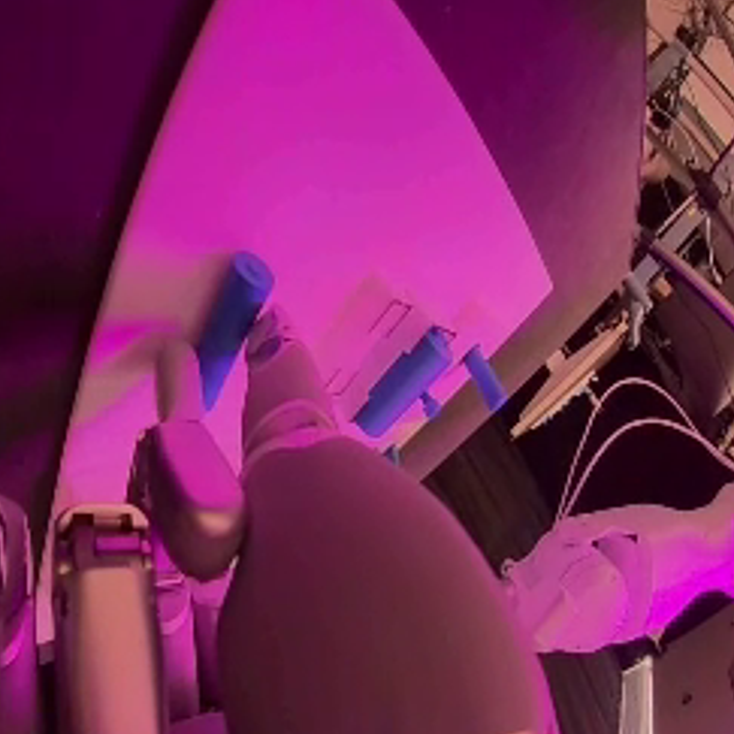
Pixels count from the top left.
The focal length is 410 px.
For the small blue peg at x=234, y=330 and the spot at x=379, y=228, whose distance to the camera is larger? It would be the spot at x=379, y=228.
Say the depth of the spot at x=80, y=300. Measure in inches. 3.8 in or so.
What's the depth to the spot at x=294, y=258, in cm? I'd say 14.3 cm.
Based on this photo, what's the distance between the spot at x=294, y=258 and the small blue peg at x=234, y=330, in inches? Straight line: 1.2 in.
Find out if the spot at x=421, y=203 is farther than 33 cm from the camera no
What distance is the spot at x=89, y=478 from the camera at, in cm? I'd say 14.0 cm.
